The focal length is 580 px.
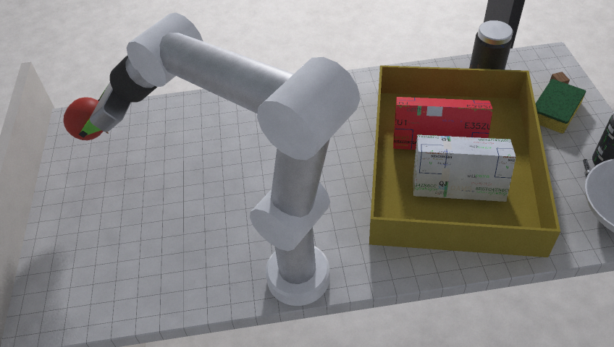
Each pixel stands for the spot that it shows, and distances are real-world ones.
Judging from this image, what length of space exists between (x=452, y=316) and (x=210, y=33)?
179.5 cm

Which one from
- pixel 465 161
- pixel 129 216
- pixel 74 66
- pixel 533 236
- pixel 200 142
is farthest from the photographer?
pixel 74 66

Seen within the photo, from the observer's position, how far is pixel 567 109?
3.805 feet

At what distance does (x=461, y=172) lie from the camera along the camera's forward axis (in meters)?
1.016

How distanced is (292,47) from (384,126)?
5.393 ft

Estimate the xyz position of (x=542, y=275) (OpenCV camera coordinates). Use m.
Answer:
(0.390, 0.170, 0.965)

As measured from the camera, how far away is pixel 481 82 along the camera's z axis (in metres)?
1.211

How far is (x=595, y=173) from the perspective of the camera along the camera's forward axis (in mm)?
1037

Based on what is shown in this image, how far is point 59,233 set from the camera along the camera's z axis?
3.491 feet

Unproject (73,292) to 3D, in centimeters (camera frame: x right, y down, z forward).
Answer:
(-39.4, 20.1, 98.2)

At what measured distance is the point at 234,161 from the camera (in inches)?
45.66

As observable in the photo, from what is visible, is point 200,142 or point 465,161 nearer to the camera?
point 465,161

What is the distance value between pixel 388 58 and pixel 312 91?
2125mm

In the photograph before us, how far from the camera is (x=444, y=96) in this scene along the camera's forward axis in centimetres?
124.9

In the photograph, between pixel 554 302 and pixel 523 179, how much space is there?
0.910 meters

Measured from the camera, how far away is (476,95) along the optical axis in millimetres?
1240

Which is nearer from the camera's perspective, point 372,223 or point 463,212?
point 372,223
